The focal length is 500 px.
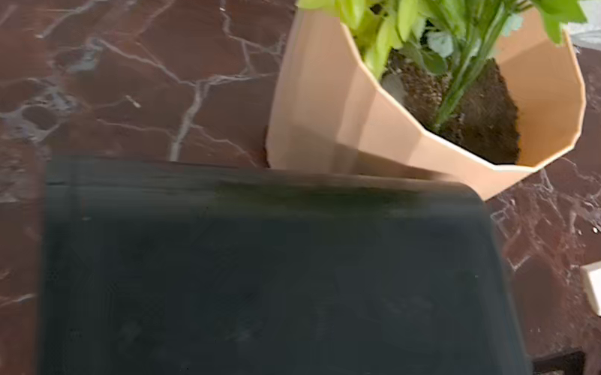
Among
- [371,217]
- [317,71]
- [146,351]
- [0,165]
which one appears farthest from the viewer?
[0,165]

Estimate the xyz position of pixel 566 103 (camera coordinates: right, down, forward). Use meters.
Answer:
(0.191, -0.056, 0.335)

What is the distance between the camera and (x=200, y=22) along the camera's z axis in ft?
1.529

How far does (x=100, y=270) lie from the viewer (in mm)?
172

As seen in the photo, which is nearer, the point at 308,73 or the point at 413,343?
the point at 413,343

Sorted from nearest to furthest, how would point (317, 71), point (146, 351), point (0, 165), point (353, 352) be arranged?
point (146, 351), point (353, 352), point (317, 71), point (0, 165)

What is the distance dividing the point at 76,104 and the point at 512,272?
400 mm

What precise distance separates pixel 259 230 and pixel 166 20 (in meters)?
0.308

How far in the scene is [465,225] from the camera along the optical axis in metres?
0.235

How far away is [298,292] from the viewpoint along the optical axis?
191mm

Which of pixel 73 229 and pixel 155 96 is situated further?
pixel 155 96

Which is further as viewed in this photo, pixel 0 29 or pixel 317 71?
pixel 0 29

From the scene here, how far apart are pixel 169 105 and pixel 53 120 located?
0.076m

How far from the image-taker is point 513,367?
21.1 centimetres

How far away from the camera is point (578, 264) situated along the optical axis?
20.36 inches

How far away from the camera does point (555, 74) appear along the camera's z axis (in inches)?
13.79

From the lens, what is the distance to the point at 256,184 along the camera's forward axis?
208mm

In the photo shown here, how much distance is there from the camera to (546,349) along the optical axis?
454 mm

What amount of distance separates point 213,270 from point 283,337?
3.3cm

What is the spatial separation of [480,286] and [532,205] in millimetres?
353

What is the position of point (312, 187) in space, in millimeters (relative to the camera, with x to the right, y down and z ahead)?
(7, 0, 217)

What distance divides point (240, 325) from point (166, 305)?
2.4cm

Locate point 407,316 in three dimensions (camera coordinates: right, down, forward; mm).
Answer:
(45, 50, 203)
